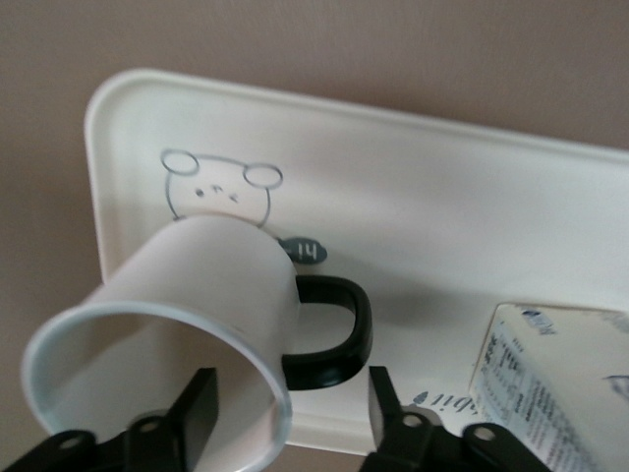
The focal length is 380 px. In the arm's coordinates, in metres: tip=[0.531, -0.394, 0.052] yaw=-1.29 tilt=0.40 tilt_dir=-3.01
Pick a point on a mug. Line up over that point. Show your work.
Mug: pixel (208, 295)
Going straight down, the gripper lands at: (293, 384)
Error right in the image ≈ -0.026 m
Error up in the image ≈ 0.053 m
Image right, in the arm's axes = (cos(yaw), sin(yaw)) = (cos(-1.29), sin(-1.29)) = (0.277, -0.961)
Image up, in the arm's axes = (-sin(yaw), cos(yaw)) = (0.961, 0.277)
Move = error right × image right + error up × image up = -0.026 × (0.277, -0.961) + 0.053 × (0.961, 0.277) = (0.044, 0.040) m
Target = tip + move = (0.531, -0.394) + (0.044, 0.040) = (0.575, -0.354) m
Length of the move = √(0.044² + 0.040²) = 0.059 m
Already lined up (within 0.02 m)? 0.059 ≥ 0.02, so no
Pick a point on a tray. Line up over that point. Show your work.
Tray: pixel (455, 220)
Going straight down, the gripper lands at: (293, 384)
Error right in the image ≈ 0.077 m
Error up in the image ≈ 0.048 m
Image right, in the arm's axes = (cos(yaw), sin(yaw)) = (cos(-1.29), sin(-1.29)) = (0.277, -0.961)
Image up, in the arm's axes = (-sin(yaw), cos(yaw)) = (0.961, 0.277)
Move = error right × image right + error up × image up = 0.077 × (0.277, -0.961) + 0.048 × (0.961, 0.277) = (0.067, -0.061) m
Target = tip + move = (0.531, -0.394) + (0.067, -0.061) = (0.598, -0.455) m
Length of the move = √(0.067² + (-0.061)²) = 0.091 m
Already lined up (within 0.02 m)? 0.091 ≥ 0.02, so no
